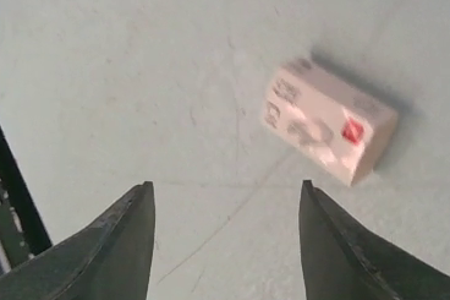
**Could you tell me the width of the small box located at (322, 113)? Use centimeters.**
3.4

**the depth at the small box located at (322, 113)? Use centimeters.**
22.1

**Could you tell me how long the small box located at (322, 113) is in the real world? Use centimeters.**
5.7

